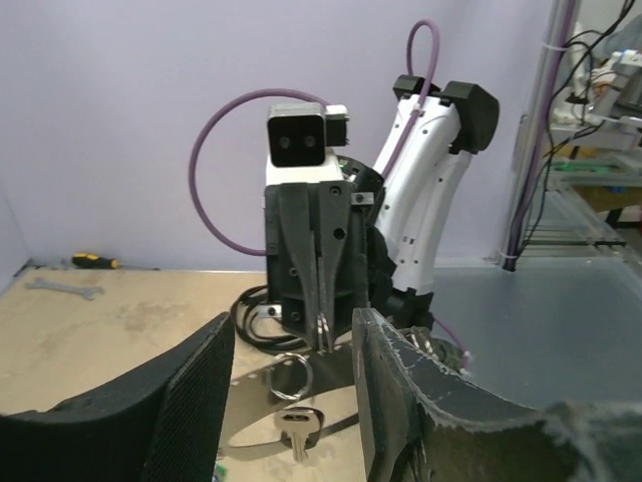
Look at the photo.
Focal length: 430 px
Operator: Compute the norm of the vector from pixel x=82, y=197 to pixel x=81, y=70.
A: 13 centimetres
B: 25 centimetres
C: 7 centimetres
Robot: B: 25 centimetres
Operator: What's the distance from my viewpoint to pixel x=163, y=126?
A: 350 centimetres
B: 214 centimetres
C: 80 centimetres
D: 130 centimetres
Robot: C: 80 centimetres
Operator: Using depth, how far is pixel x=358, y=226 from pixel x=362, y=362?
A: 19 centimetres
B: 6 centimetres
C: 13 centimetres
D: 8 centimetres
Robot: A: 19 centimetres
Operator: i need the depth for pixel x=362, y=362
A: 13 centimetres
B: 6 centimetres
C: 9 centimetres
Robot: A: 13 centimetres
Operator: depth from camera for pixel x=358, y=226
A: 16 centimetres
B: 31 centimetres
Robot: B: 31 centimetres
